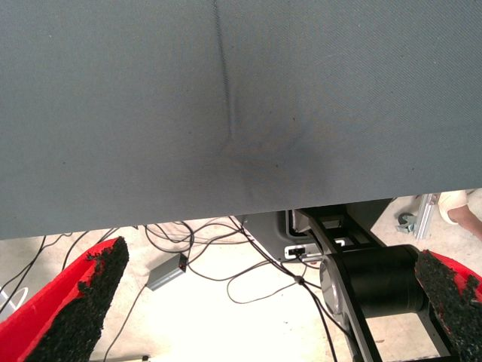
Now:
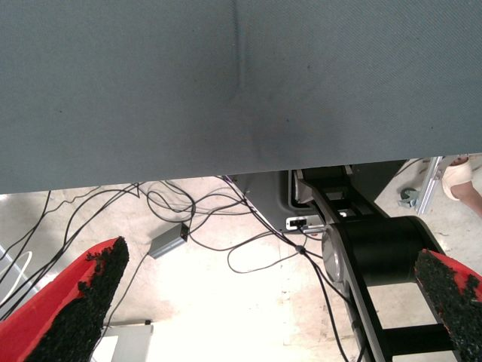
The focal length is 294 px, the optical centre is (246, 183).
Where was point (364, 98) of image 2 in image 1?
[347, 144]
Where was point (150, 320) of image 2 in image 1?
[147, 356]
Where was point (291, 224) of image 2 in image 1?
[290, 253]
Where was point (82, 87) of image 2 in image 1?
[85, 141]
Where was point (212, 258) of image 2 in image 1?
[211, 288]
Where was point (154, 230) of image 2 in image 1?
[152, 261]
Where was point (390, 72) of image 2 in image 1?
[369, 120]
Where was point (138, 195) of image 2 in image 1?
[136, 227]
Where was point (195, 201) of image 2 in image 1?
[193, 231]
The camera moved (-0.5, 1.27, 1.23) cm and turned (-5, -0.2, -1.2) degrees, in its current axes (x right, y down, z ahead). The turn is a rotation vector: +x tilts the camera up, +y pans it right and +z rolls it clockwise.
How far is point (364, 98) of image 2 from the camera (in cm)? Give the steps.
Same point in image 1: (347, 144)
Lens distortion: small
With the camera's turn undone = (347, 144) rotated by (5, 0.2, 1.2) degrees = (351, 120)
Parallax in y = 120 − 98 = 22 px
Pixels from centre = 120 − 183 = -63 px
Depth = (focal length × move down − pixels from centre × move ahead) / parallax = (294 × 1.27 − (-63) × 1.23) / 22 = (373.38 − (-77.49)) / 22 = 450.87 / 22 = 20.5 cm
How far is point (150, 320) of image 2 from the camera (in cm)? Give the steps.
Same point in image 1: (147, 356)
Lens distortion: small
With the camera's turn undone = (147, 356) rotated by (5, 0.2, 1.2) degrees = (149, 321)
Parallax in x = 149 − 150 = -1 px, too small to triangulate
Depth by eye ≈ 180.0 cm
